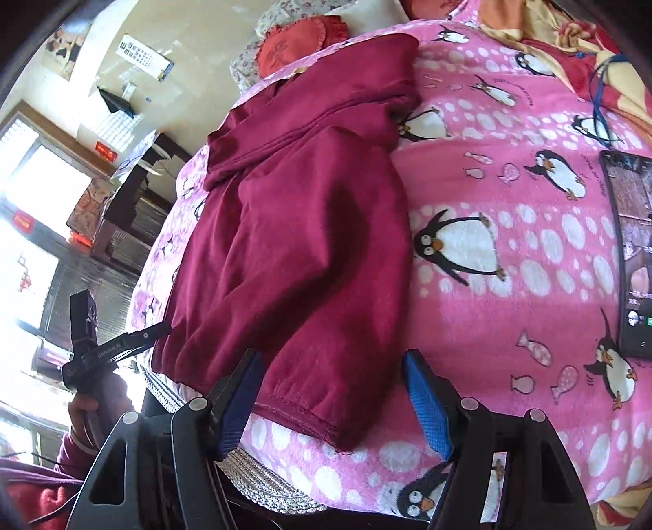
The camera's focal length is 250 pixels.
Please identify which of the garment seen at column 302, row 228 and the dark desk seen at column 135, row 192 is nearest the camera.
garment
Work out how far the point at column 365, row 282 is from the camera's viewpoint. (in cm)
14.3
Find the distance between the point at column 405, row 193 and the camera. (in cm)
14.9
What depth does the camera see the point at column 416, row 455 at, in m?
0.095
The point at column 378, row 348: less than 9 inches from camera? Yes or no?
Yes.
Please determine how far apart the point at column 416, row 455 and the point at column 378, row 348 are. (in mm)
59
